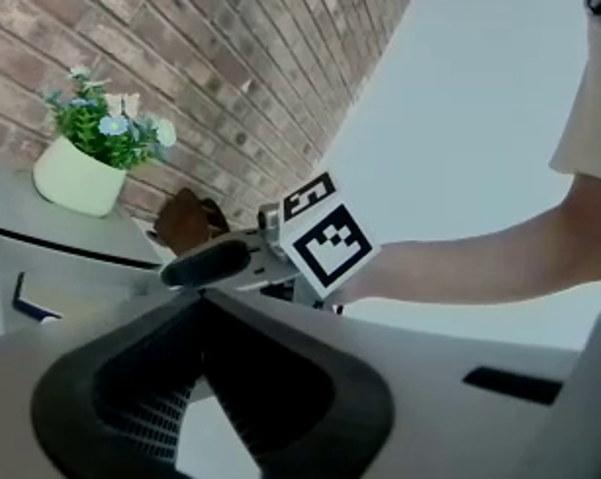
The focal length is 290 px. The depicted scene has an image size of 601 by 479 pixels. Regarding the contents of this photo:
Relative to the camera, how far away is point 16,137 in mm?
296

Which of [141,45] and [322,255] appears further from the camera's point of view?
[141,45]

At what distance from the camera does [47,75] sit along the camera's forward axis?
0.280m

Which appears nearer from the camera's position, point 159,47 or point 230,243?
point 230,243

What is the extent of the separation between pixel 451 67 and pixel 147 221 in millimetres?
1143

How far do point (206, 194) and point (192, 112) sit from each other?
24.0 cm

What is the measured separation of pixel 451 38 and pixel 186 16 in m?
1.054

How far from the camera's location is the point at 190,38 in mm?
434

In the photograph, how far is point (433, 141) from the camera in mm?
991

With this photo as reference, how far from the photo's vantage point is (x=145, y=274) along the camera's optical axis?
0.371m

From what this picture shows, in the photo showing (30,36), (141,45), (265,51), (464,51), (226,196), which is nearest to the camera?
(30,36)

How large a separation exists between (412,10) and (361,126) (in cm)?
58.1

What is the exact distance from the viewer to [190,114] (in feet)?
1.778

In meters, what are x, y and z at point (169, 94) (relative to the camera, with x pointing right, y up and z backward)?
(-0.239, 0.270, -0.474)

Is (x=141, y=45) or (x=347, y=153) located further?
(x=347, y=153)

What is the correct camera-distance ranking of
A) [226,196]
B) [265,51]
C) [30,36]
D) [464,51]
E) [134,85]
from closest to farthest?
[30,36], [134,85], [265,51], [226,196], [464,51]

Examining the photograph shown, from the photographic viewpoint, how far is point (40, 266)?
0.241m

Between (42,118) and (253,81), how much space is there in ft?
1.555

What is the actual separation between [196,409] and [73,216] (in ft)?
0.900

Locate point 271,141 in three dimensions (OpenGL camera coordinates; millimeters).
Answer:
(-74, 273, -813)

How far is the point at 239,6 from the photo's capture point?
47.2cm

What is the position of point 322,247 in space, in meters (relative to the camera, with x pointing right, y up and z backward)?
(0.017, -0.006, -0.244)

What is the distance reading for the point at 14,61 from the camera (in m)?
0.230
